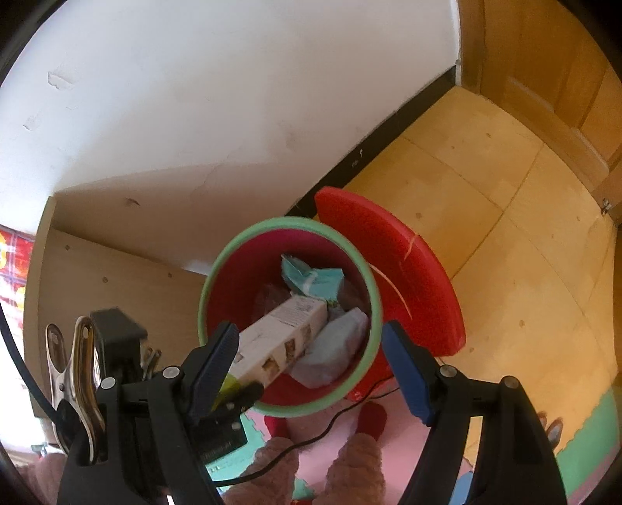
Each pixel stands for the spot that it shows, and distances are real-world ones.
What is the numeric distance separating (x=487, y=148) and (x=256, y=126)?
2.641 ft

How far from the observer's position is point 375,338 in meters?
0.242

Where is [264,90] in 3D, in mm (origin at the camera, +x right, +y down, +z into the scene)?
(-100, -359, 404)

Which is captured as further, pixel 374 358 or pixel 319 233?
pixel 319 233

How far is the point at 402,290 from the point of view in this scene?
1.021 ft

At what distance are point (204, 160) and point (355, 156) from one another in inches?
19.60

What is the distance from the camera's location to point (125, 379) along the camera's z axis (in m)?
0.089

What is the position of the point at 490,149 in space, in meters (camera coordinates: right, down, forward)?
(0.666, -0.413, 0.634)

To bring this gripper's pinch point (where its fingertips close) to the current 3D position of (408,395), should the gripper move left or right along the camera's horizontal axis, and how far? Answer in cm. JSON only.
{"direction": "right", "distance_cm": 3.7}

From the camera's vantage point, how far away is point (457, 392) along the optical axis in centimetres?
6.5

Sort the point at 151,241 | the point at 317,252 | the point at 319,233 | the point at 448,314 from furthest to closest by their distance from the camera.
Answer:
1. the point at 151,241
2. the point at 317,252
3. the point at 319,233
4. the point at 448,314

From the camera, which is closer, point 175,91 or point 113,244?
point 175,91

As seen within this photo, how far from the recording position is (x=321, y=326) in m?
0.312

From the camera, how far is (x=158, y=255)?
536 mm

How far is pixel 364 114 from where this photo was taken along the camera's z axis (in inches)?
24.62

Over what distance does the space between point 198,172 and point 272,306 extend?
1.088ft

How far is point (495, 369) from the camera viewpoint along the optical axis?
505 mm

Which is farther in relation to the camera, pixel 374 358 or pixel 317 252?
pixel 317 252

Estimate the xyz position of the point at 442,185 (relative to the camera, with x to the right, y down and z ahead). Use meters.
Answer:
(0.438, -0.251, 0.687)

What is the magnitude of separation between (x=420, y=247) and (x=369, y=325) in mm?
129

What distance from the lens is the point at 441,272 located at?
22.5 centimetres

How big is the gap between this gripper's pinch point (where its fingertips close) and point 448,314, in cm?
17.3

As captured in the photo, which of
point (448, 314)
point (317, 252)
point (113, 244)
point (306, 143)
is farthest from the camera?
point (306, 143)

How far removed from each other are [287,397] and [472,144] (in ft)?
3.147

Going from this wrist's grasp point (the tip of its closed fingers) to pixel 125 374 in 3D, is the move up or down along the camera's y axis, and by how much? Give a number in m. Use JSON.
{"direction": "down", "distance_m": 0.026}

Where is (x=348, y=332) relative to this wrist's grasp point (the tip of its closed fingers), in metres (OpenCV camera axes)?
(0.045, 0.055, 0.165)

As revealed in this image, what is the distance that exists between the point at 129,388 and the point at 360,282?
27.3 cm
